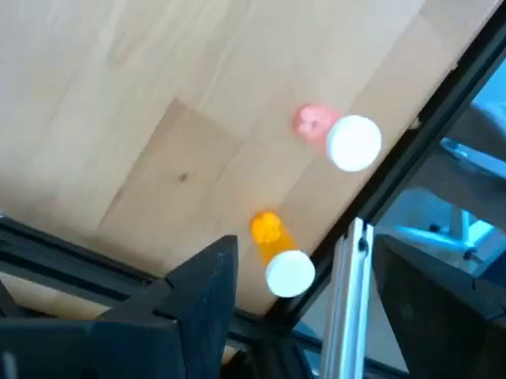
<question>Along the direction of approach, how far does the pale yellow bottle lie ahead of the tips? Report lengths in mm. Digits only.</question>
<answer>61</answer>
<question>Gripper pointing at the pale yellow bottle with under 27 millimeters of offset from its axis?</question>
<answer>no</answer>
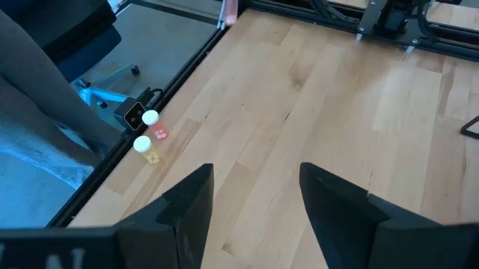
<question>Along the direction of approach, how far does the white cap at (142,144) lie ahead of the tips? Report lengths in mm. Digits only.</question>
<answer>256</answer>
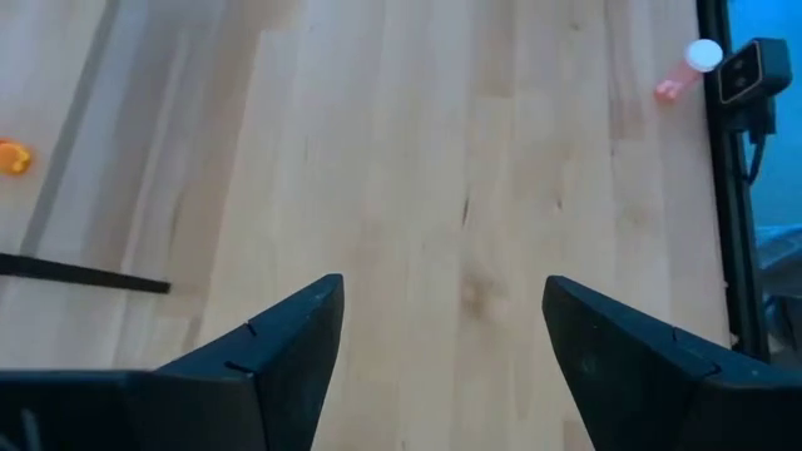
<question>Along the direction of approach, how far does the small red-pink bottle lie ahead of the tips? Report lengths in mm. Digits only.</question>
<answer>283</answer>
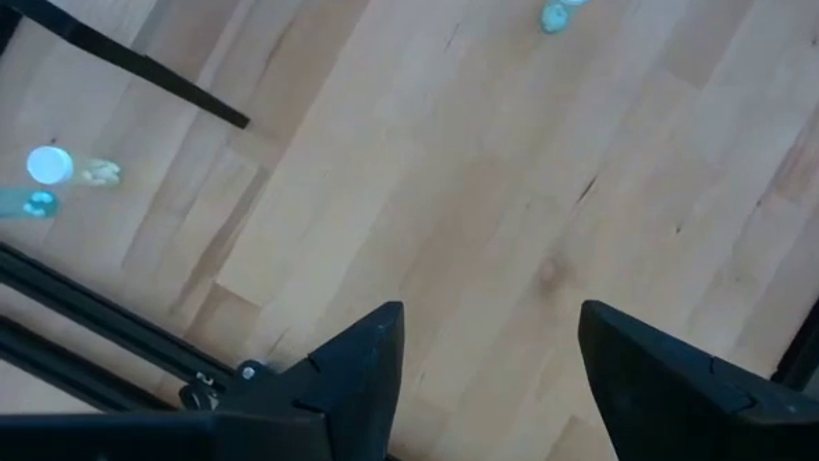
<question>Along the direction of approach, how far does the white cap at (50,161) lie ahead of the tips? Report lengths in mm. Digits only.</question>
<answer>216</answer>
